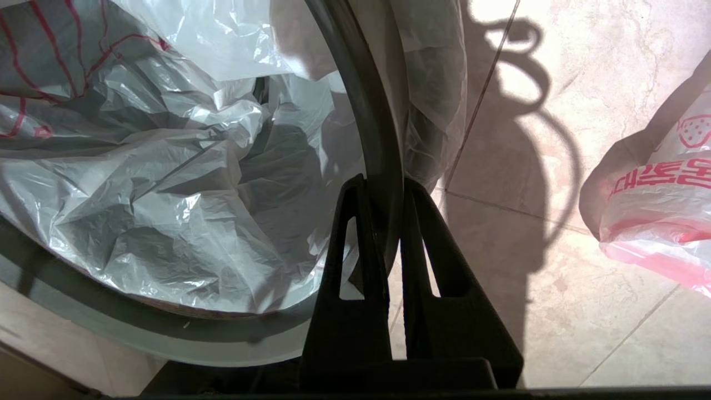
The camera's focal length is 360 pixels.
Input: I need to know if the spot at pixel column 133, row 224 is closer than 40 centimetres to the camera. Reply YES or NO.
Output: YES
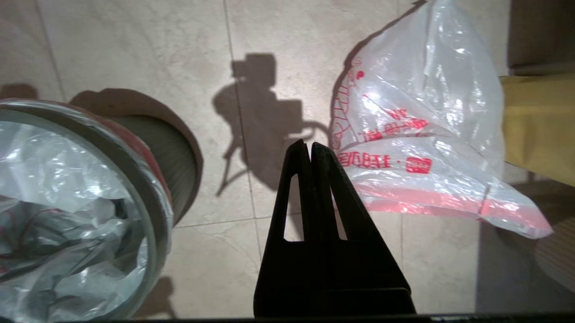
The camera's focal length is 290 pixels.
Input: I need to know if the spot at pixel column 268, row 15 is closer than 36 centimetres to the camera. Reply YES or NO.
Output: NO
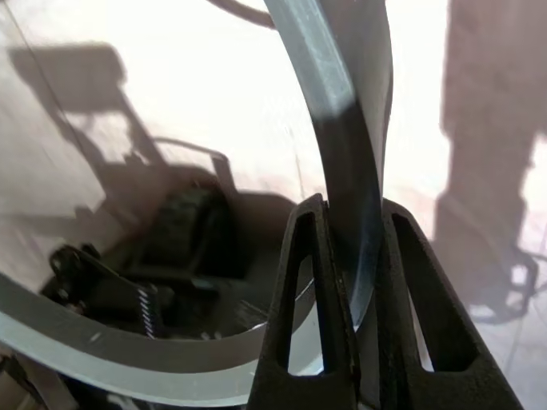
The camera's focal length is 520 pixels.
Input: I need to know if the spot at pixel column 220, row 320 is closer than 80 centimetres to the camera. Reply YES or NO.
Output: YES
